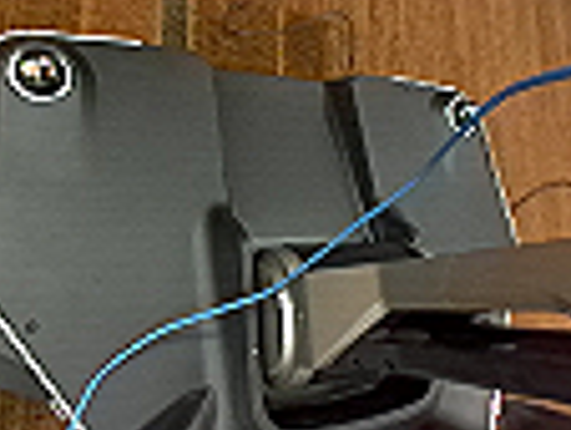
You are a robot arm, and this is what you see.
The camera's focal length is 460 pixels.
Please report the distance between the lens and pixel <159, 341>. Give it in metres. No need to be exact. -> Pixel <159, 341> sits about 0.40 m away.
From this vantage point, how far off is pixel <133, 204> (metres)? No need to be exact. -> Maybe 0.43 m.
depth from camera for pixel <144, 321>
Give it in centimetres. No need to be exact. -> That's 40 cm.
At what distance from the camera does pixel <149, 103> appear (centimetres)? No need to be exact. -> Roughly 47 cm from the viewpoint.
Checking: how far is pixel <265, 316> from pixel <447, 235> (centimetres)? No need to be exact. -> approx 31 cm
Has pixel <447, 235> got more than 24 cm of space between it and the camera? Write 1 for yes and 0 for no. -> 1
